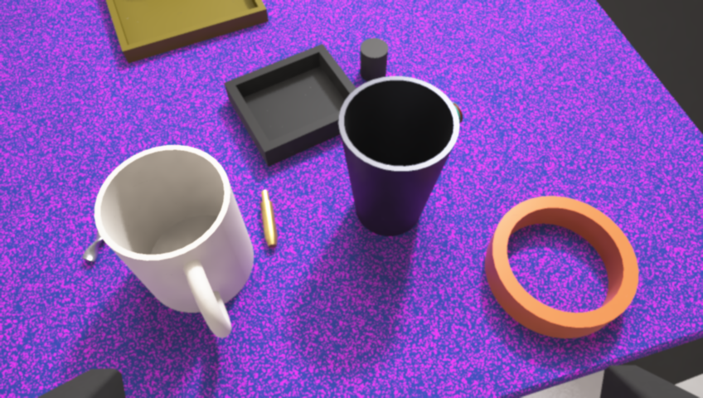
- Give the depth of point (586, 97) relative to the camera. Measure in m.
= 0.453
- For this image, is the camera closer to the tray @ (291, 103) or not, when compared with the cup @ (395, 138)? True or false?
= False.
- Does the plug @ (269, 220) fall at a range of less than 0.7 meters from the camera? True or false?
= True.
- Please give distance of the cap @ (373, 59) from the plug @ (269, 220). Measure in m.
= 0.162
